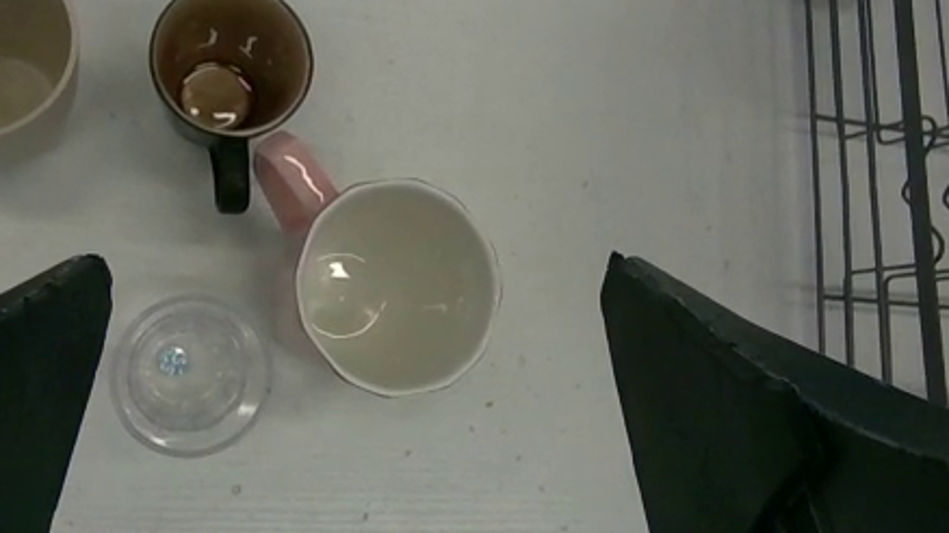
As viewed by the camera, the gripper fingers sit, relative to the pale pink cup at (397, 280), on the left.
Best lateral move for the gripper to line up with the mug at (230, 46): left.
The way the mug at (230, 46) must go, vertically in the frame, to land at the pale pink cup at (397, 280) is down.
